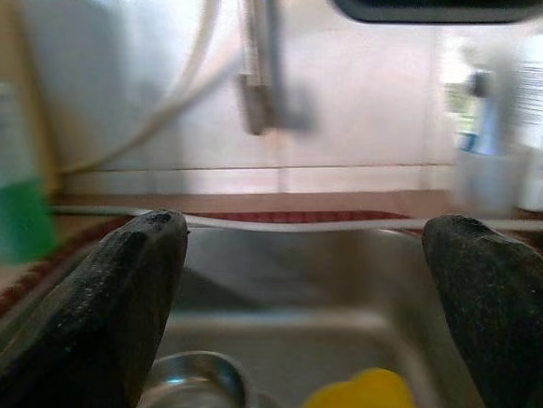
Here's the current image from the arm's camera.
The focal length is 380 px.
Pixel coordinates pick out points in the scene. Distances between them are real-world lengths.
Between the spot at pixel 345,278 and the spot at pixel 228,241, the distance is 5.9 inches.
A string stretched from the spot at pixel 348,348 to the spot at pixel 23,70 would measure 20.0 inches.
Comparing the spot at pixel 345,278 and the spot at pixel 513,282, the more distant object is the spot at pixel 345,278.
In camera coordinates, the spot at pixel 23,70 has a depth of 17.4 inches.
